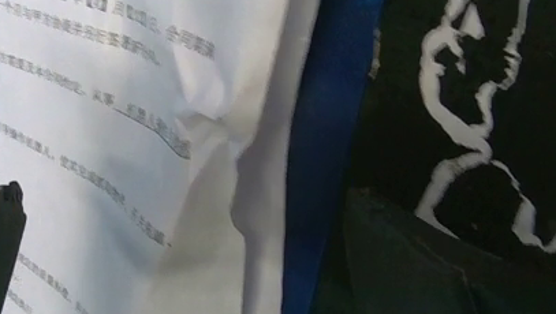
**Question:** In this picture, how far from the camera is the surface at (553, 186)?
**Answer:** It's roughly 0.136 m from the lens.

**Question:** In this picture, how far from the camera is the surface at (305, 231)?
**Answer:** It's roughly 0.167 m from the lens.

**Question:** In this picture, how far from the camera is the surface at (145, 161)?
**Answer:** It's roughly 0.172 m from the lens.

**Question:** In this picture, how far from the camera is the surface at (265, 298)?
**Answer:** It's roughly 0.178 m from the lens.

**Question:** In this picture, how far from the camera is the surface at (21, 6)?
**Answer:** It's roughly 0.177 m from the lens.

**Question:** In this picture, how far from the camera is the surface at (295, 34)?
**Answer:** It's roughly 0.142 m from the lens.

